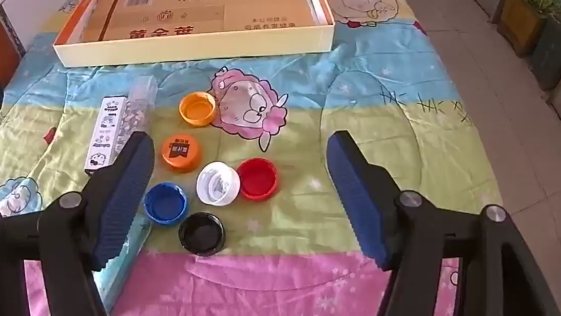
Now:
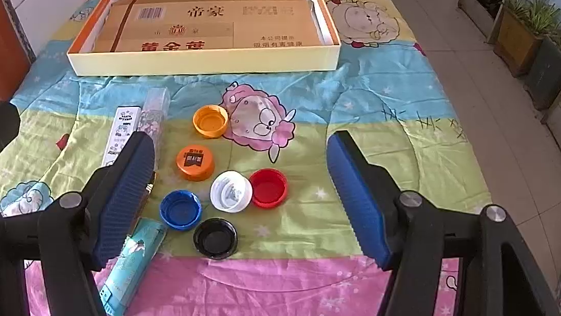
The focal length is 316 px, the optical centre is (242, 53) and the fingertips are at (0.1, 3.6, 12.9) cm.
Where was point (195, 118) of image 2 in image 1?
[181, 106]
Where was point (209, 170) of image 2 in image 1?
[196, 161]
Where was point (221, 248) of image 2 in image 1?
[208, 244]
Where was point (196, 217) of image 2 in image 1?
[181, 211]
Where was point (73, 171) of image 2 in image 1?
[60, 166]
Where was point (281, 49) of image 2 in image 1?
[273, 30]
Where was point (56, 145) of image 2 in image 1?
[44, 139]
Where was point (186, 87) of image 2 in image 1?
[173, 74]
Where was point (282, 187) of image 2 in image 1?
[273, 178]
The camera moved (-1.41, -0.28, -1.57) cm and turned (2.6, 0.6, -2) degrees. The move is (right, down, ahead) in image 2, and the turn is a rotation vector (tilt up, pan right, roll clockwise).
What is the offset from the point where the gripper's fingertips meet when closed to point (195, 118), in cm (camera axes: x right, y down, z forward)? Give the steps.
In image 1: (181, 106)
Lens distortion: small
Without the rotation = (181, 106) rotated by (-2.6, -0.6, 2) degrees = (175, 119)
Disparity in x = 175 − 195 = -20 px
Pixels from centre = 175 − 242 = -67 px
Depth = (focal length × move right − pixels from centre × move ahead) ÷ disparity = (316 × (-1.41) − (-67) × (-1.57)) ÷ (-20) = (-445.56 − 105.19) ÷ (-20) = -550.75 ÷ (-20) = 27.5 cm
Right of the camera ≈ -4.2 cm
Down from the camera ≈ 5.8 cm
From the fingertips = (right, down, depth) − fingertips = (-4.2, 5.8, 27.5) − (0.1, 3.6, 12.9) = (-4.3, 2.2, 14.6) cm
Is that point where the fingertips would close? no
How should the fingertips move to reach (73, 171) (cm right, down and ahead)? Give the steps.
In image 1: (60, 166)
Lens distortion: too large to triangulate
Estimated depth ≈ 24.1 cm
Right of the camera ≈ -15.2 cm
Down from the camera ≈ 10.7 cm
From the fingertips = (right, down, depth) − fingertips = (-15.2, 10.7, 24.1) − (0.1, 3.6, 12.9) = (-15.3, 7.1, 11.2) cm
Is that point where the fingertips would close? no
